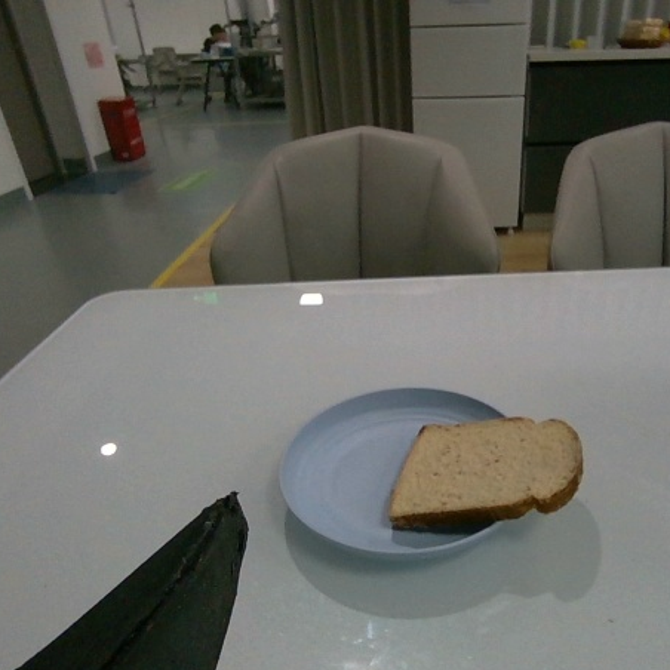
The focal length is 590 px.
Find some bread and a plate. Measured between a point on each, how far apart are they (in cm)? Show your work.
Bread: at (491, 470), depth ≈ 43.1 cm
Plate: at (343, 463), depth ≈ 50.1 cm
Difference across the image ≈ 11.6 cm
Depth difference = 50.1 − 43.1 = 7.0 cm
Straight-line distance = √(difference across the image² + depth difference²) = √(11.6² + 7.0²) = 13.5 cm
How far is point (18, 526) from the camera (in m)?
0.458
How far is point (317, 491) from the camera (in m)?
0.464
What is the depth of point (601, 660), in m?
0.344
